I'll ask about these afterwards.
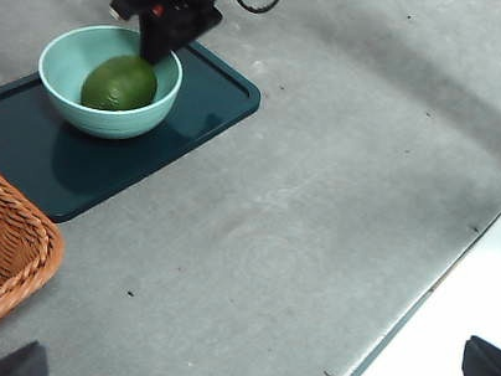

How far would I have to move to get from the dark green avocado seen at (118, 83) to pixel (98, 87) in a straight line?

0.7 inches

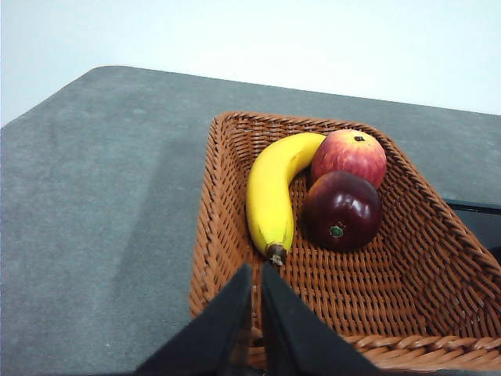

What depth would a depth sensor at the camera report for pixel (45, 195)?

12.9 inches

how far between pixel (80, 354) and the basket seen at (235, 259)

4.3 inches

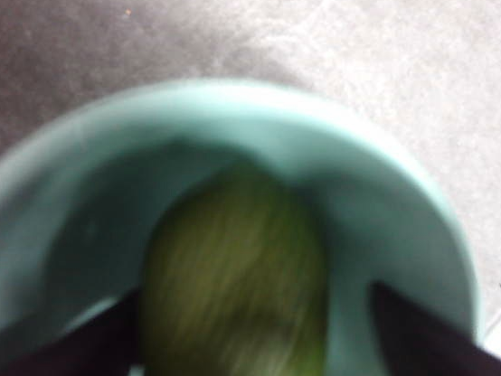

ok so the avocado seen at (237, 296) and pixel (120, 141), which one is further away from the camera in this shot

Pixel (120, 141)

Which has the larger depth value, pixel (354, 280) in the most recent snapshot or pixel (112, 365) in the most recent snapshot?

Pixel (354, 280) in the most recent snapshot

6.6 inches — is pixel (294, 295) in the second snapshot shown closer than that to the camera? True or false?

True

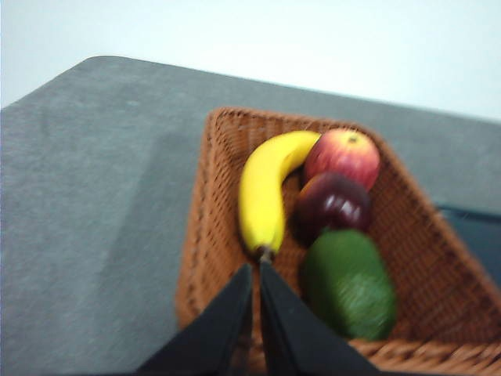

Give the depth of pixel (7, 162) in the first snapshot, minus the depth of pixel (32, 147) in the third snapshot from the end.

3.5 inches

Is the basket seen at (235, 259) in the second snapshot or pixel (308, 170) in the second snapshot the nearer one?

The basket seen at (235, 259) in the second snapshot

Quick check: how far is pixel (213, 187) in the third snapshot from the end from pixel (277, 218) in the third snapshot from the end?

2.1 inches

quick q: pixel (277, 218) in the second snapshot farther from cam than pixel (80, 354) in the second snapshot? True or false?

True

